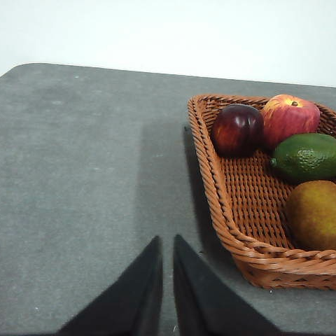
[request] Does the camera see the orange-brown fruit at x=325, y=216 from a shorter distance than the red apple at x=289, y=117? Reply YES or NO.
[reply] YES.
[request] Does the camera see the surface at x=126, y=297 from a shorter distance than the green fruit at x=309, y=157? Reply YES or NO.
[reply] YES.
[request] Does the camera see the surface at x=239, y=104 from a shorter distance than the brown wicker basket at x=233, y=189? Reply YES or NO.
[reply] NO.
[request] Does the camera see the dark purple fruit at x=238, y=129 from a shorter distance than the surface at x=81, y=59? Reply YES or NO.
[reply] YES.
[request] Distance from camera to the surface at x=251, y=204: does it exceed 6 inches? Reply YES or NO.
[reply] YES.
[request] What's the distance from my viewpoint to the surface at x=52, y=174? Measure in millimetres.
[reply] 348 millimetres.
